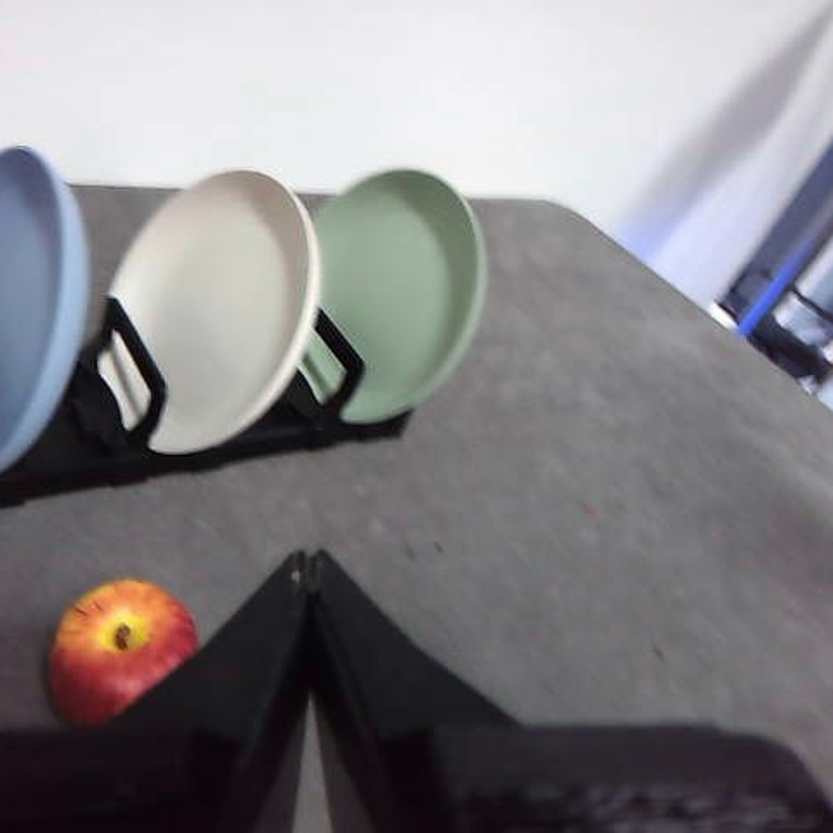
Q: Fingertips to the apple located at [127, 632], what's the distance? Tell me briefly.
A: Straight-line range from the fingertips to the apple located at [127, 632]: 280 millimetres.
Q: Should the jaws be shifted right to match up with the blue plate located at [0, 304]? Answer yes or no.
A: no
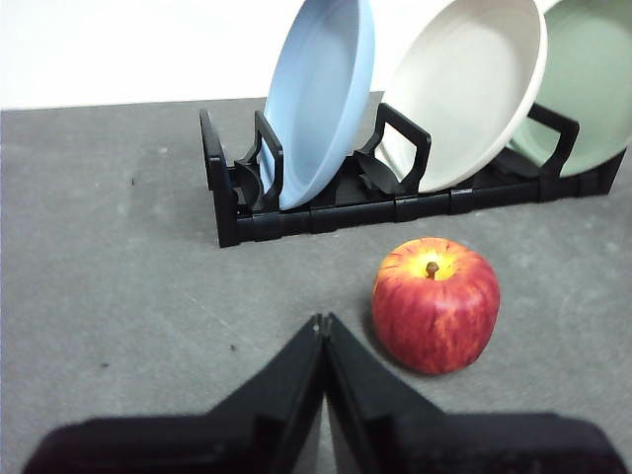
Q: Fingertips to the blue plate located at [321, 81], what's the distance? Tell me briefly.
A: Straight-line range from the fingertips to the blue plate located at [321, 81]: 337 millimetres.
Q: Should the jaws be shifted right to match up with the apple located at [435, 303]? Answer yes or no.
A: yes
